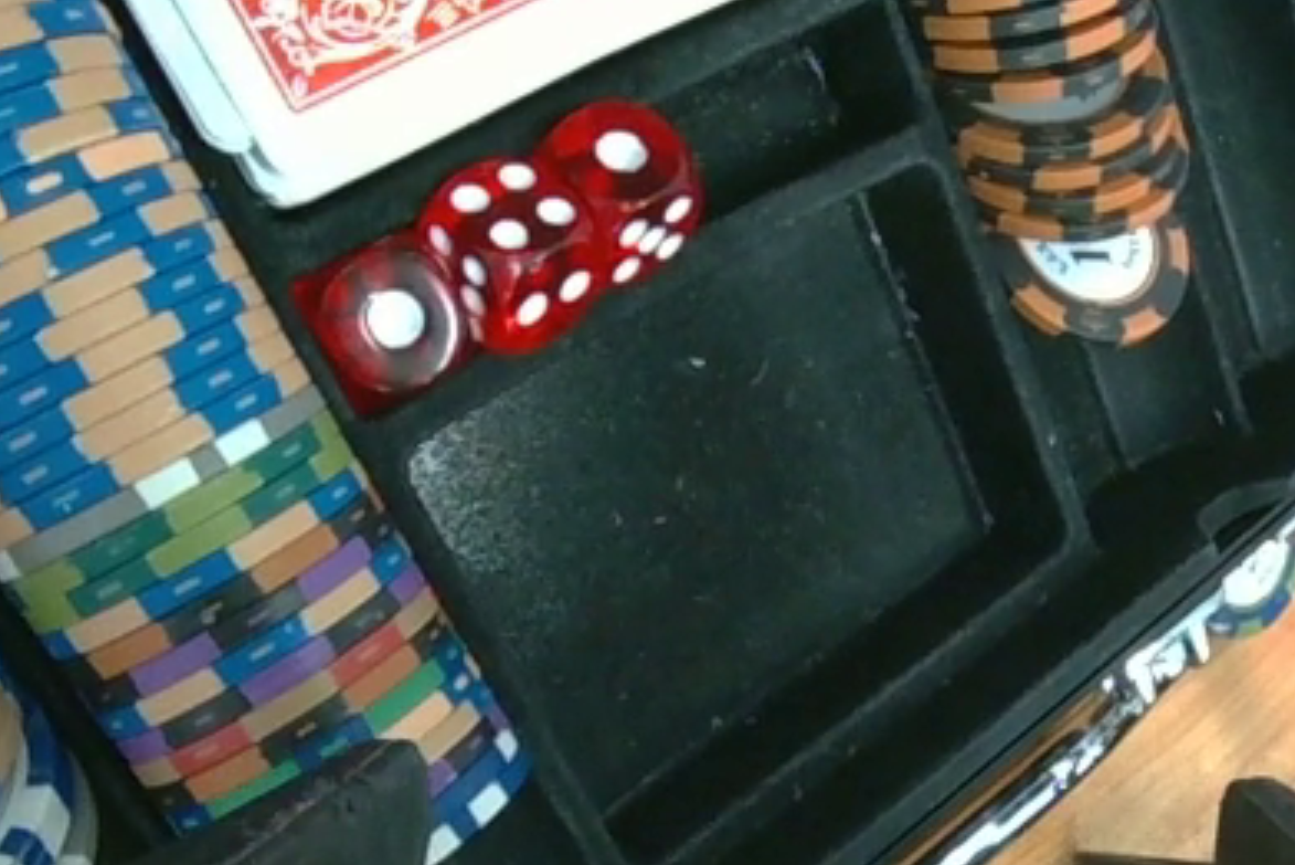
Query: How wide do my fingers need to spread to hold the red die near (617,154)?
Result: 1.5 cm
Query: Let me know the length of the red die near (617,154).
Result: 2.2 cm
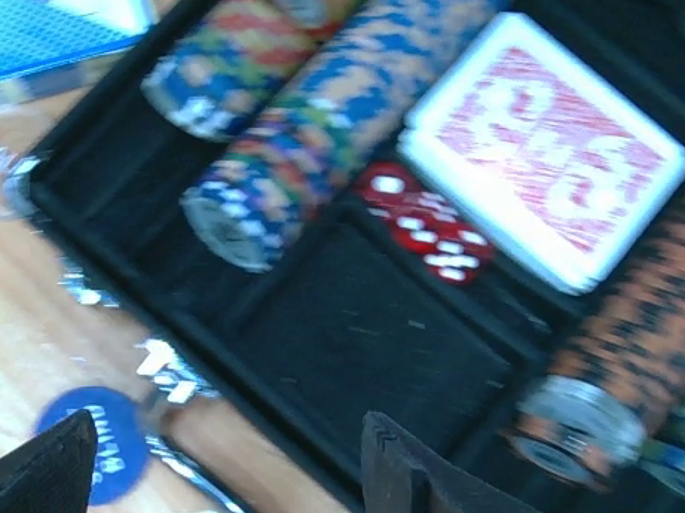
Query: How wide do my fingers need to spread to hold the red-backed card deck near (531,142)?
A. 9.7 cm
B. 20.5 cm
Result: A
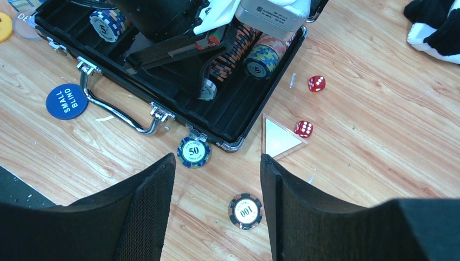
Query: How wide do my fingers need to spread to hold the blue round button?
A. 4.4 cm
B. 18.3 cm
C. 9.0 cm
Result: A
